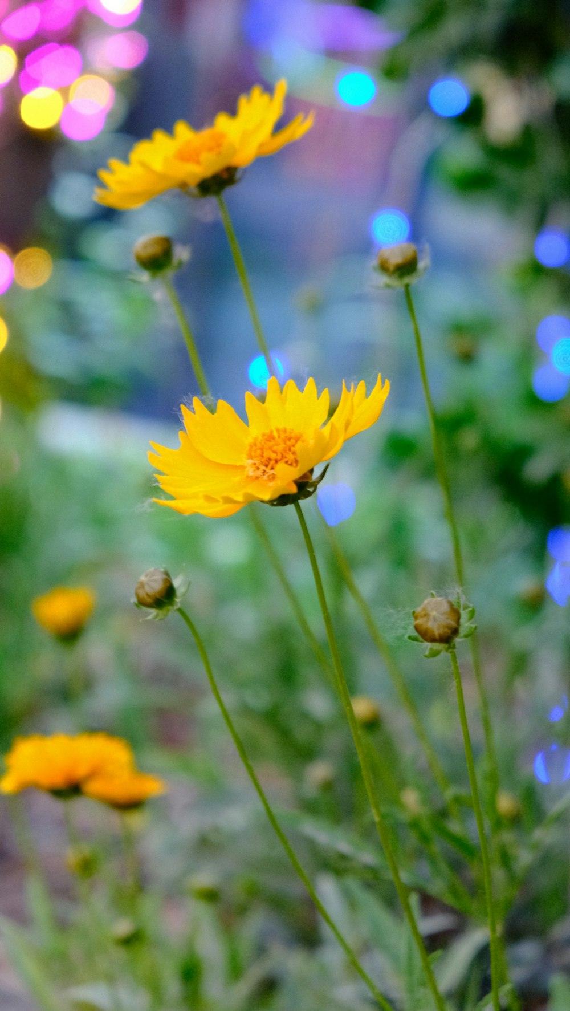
Report the depth value at the slender flower stalk @ [456, 547]. No need to be exact. 27 centimeters
